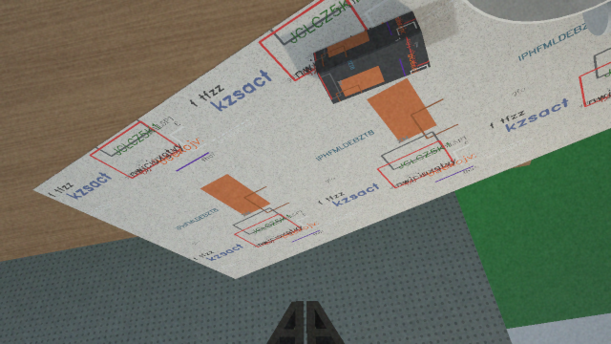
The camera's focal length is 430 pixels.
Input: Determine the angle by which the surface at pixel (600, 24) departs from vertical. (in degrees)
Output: 0
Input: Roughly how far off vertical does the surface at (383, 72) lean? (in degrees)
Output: 90
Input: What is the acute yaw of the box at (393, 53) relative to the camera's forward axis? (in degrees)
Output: 71
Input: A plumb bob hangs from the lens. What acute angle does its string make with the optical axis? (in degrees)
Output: 52
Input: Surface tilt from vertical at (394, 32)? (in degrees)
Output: 0
